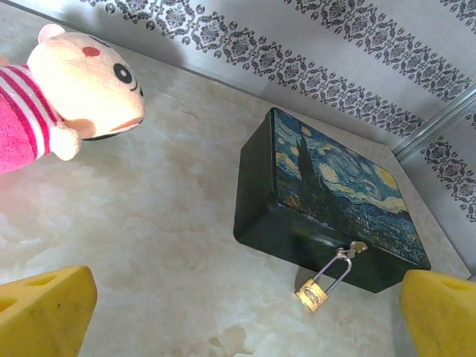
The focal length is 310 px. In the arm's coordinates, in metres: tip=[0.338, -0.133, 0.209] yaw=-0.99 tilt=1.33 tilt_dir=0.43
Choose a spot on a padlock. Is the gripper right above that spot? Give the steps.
Padlock: at (311, 293)
Spot straight below the gripper: below the image
Error right in the image ~ 0.191 m
Error up in the image ~ 0.116 m
Image right, in the arm's axes = (cos(yaw), sin(yaw)) = (cos(-0.99), sin(-0.99)) = (0.549, -0.836)
Image up, in the arm's axes = (-sin(yaw), cos(yaw)) = (0.836, 0.549)
Move = error right * image right + error up * image up = 0.191 * (0.549, -0.836) + 0.116 * (0.836, 0.549) = (0.202, -0.096) m
Target = tip + move = (0.338, -0.133) + (0.202, -0.096) = (0.540, -0.229) m
Length of the move = sqrt(0.202**2 + (-0.096)**2) = 0.224 m
Lined up (within 0.02 m)? 0.224 >= 0.02, so no
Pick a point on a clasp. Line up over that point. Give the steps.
Clasp: at (357, 247)
Spot straight below the gripper: below the image
Error right in the image ~ 0.213 m
Error up in the image ~ 0.152 m
Image right, in the arm's axes = (cos(yaw), sin(yaw)) = (cos(-0.99), sin(-0.99)) = (0.549, -0.836)
Image up, in the arm's axes = (-sin(yaw), cos(yaw)) = (0.836, 0.549)
Move = error right * image right + error up * image up = 0.213 * (0.549, -0.836) + 0.152 * (0.836, 0.549) = (0.244, -0.095) m
Target = tip + move = (0.338, -0.133) + (0.244, -0.095) = (0.582, -0.228) m
Length of the move = sqrt(0.244**2 + (-0.095)**2) = 0.262 m
Lined up to begin with (within 0.02 m)? 0.262 >= 0.02, so no
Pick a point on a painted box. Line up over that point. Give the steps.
Painted box: at (337, 177)
Spot straight below the gripper: below the image
Error right in the image ~ 0.196 m
Error up in the image ~ 0.244 m
Image right, in the arm's axes = (cos(yaw), sin(yaw)) = (cos(-0.99), sin(-0.99)) = (0.549, -0.836)
Image up, in the arm's axes = (-sin(yaw), cos(yaw)) = (0.836, 0.549)
Move = error right * image right + error up * image up = 0.196 * (0.549, -0.836) + 0.244 * (0.836, 0.549) = (0.312, -0.030) m
Target = tip + move = (0.338, -0.133) + (0.312, -0.030) = (0.650, -0.163) m
Length of the move = sqrt(0.312**2 + (-0.030)**2) = 0.313 m
Lined up to begin with (within 0.02 m)? 0.313 >= 0.02, so no
